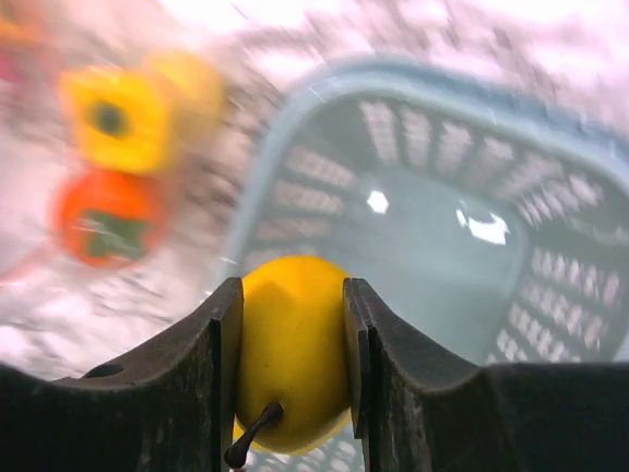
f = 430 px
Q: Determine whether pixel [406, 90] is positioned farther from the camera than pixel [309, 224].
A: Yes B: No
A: B: No
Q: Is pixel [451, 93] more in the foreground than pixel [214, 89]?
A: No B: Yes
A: B: Yes
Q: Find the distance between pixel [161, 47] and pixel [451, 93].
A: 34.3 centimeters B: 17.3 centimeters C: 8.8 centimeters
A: A: 34.3 centimeters
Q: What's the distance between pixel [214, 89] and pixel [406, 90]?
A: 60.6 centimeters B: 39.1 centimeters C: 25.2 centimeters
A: C: 25.2 centimeters
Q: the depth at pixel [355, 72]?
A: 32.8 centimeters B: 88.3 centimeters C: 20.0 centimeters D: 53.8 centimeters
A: C: 20.0 centimeters
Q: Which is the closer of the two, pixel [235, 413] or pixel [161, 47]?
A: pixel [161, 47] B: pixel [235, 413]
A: B: pixel [235, 413]
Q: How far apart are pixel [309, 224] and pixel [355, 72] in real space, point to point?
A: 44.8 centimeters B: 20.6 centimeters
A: B: 20.6 centimeters
